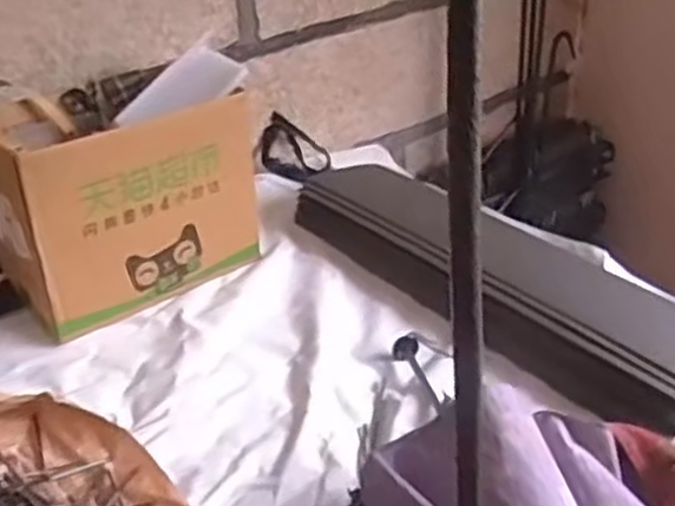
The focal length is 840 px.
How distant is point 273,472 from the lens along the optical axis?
0.80m

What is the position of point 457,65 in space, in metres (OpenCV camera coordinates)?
(0.034, -0.054, 0.239)

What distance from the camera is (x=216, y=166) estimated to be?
100.7 cm

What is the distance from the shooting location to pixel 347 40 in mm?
1335

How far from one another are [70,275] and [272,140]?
478 millimetres

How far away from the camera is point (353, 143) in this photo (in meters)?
1.42

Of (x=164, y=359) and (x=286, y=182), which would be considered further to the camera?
(x=286, y=182)

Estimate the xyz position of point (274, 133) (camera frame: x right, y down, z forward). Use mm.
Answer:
(-100, -188, 1320)

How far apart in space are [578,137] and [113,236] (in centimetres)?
106.1

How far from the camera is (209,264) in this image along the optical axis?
1.06m

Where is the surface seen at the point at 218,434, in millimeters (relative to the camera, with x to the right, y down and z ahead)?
(-119, 182, 839)

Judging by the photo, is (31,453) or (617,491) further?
(31,453)

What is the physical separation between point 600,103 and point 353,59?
31.00 inches

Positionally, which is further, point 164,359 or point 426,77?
point 426,77

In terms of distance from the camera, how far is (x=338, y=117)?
1.38 m

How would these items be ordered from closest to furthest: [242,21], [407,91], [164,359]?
[164,359]
[242,21]
[407,91]

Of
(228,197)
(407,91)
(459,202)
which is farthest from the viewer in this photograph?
(407,91)

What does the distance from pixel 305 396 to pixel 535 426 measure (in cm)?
26.7

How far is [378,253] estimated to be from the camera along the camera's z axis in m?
1.06

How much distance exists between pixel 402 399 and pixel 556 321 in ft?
0.61

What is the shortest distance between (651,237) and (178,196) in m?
1.28

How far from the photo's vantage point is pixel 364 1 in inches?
52.54

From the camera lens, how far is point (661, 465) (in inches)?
27.98
